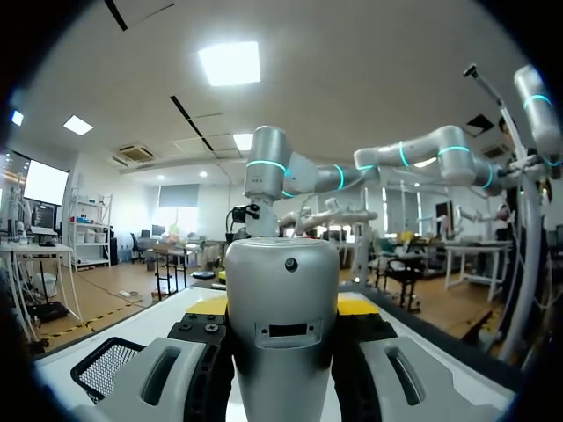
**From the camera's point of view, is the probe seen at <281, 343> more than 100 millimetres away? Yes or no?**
no

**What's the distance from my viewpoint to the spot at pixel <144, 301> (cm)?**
It's roughly 174.9 centimetres from the lens.

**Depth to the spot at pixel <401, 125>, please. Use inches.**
89.6 inches.

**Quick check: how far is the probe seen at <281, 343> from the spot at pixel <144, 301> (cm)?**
Around 273.3 centimetres.

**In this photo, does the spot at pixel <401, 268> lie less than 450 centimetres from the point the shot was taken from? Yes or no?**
yes

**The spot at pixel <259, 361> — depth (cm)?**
Its depth is about 6.2 centimetres.

